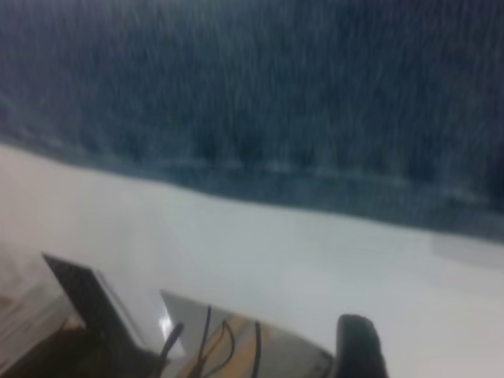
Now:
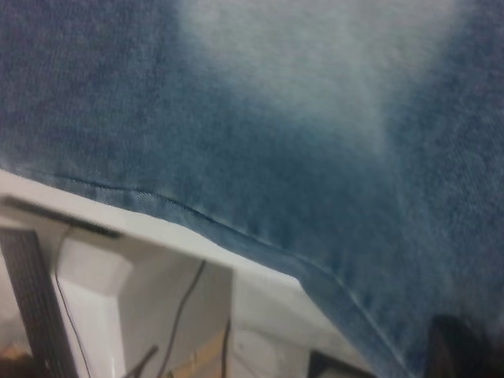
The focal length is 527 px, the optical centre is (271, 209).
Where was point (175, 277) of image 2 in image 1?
hidden
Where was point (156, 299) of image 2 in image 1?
hidden
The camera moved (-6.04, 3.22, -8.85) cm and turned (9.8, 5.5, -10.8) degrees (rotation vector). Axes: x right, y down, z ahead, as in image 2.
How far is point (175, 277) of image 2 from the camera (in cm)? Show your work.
Same point in image 1: hidden, so can't triangulate
Depth ~ 116.9 cm
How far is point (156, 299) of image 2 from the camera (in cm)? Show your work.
Same point in image 1: hidden, so can't triangulate
Depth ~ 114.0 cm
